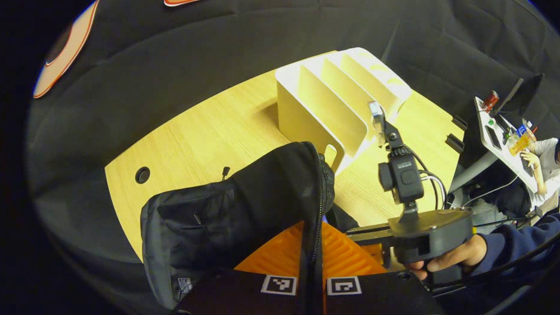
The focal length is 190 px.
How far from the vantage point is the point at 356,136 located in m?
0.404

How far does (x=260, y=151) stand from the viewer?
48.0 cm

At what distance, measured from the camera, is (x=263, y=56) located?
56.0 centimetres

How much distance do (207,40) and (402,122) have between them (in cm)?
65.1

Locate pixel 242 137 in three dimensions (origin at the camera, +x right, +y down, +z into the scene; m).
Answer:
(-0.102, -0.060, 0.505)

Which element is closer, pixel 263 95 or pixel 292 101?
pixel 292 101

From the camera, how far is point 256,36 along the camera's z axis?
45.4 cm

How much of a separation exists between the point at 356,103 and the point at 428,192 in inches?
13.66

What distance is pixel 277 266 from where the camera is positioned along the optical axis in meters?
0.084

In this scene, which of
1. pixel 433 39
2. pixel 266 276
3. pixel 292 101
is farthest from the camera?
pixel 433 39

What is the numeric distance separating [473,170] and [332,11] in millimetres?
1291

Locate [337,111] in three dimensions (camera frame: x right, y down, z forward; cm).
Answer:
(12.7, -11.6, 40.0)

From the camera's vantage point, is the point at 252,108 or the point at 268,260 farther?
the point at 252,108

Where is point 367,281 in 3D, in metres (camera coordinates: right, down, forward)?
(0.035, 0.063, 0.060)

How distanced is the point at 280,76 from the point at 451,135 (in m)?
0.627

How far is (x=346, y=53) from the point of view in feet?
1.463

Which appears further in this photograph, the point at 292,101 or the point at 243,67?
the point at 243,67

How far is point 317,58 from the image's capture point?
417 mm

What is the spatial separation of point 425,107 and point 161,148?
0.953 metres

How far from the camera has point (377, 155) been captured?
47.4 cm

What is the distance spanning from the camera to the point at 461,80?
2.059 feet

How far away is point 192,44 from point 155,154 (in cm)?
34.9

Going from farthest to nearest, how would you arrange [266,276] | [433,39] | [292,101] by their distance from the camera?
[433,39], [292,101], [266,276]
